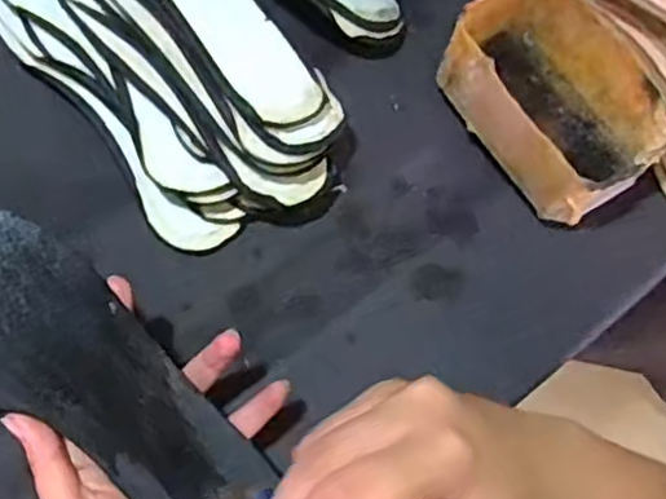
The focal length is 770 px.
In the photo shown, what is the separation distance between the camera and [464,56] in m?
0.437

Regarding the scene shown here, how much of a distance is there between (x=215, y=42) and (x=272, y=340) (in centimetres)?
16.9

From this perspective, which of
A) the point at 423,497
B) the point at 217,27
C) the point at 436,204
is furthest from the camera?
the point at 436,204

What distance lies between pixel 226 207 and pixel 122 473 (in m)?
0.165

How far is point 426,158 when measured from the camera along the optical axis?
1.561 ft

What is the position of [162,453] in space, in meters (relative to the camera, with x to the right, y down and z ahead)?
(-0.080, 0.095, 0.349)

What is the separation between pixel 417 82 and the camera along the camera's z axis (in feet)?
1.622

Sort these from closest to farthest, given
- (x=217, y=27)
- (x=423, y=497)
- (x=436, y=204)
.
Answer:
(x=423, y=497) → (x=217, y=27) → (x=436, y=204)

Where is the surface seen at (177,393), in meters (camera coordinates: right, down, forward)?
(-0.074, 0.068, 0.356)

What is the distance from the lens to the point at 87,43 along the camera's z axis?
438 millimetres

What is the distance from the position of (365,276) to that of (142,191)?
0.140 m

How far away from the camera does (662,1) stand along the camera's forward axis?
43.7 centimetres

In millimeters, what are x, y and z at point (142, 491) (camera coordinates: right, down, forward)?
(-88, 112, 344)

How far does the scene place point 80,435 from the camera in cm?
33.7

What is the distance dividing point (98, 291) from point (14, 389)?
0.188ft

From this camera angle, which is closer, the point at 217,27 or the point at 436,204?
the point at 217,27

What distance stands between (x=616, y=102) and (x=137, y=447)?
324 millimetres

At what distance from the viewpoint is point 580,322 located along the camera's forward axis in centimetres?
44.9

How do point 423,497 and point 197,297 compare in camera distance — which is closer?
point 423,497

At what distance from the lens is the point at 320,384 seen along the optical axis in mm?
426

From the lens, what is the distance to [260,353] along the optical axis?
1.418 ft

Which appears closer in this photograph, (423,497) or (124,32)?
(423,497)

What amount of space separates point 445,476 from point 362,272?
8.37 inches
